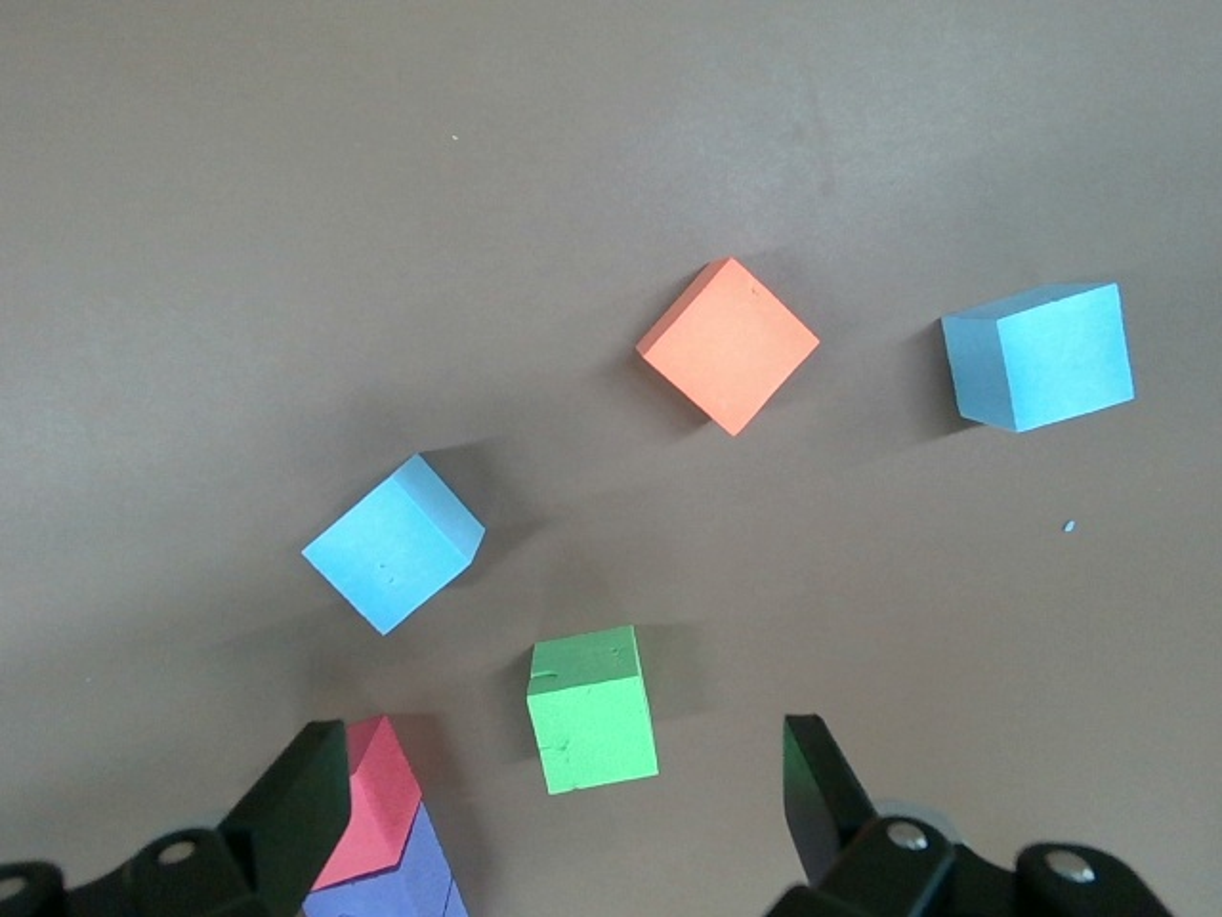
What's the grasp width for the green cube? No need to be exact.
I'd put it at 62 mm.
